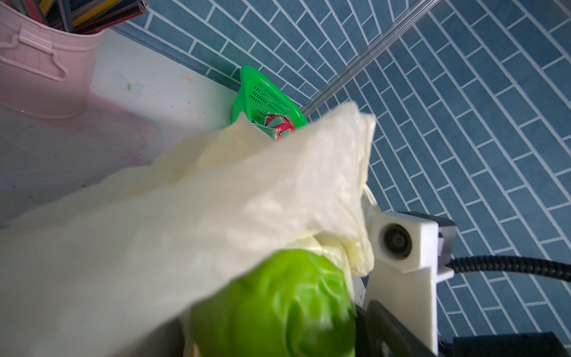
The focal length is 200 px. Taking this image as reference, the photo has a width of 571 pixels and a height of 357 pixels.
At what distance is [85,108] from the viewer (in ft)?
0.915

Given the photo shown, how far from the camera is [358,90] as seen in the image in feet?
2.390

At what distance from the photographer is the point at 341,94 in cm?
76.6

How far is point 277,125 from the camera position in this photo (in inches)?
20.06

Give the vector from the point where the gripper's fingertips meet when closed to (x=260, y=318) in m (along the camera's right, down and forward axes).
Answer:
(-0.005, -0.012, -0.025)

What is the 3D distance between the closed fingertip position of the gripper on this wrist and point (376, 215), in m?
0.079

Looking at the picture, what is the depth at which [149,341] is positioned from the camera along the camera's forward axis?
6.5cm

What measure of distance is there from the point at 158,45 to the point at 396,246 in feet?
1.895

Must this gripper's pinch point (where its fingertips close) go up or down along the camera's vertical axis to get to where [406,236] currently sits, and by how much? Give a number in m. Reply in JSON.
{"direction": "up", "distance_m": 0.030}

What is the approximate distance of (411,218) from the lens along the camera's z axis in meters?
0.111

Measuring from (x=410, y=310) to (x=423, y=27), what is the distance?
32.19 inches

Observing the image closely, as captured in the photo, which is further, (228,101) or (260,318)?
(228,101)

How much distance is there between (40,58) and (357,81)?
79.1 centimetres

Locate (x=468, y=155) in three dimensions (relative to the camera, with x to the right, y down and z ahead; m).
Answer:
(0.526, -0.103, 0.551)

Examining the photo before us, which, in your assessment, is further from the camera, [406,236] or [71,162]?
[71,162]

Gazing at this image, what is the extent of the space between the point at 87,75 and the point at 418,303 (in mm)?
372

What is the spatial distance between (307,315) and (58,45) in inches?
11.79

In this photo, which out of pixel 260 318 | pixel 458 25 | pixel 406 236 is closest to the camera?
pixel 260 318

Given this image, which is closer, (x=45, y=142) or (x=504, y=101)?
(x=45, y=142)

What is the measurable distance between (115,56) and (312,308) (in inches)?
19.02

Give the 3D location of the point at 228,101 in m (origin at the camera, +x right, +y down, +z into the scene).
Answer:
(-0.133, -0.233, 0.536)

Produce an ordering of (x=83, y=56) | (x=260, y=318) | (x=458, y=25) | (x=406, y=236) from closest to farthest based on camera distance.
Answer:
(x=260, y=318) → (x=406, y=236) → (x=83, y=56) → (x=458, y=25)

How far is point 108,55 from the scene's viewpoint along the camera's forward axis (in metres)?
0.341

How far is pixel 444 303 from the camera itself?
59.3 centimetres

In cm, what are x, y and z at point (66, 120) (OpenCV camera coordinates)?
(-27.3, -9.2, 25.8)

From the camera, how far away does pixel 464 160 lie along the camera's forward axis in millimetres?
555

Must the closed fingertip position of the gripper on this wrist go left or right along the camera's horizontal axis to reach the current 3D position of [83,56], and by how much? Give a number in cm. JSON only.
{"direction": "left", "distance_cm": 20.2}
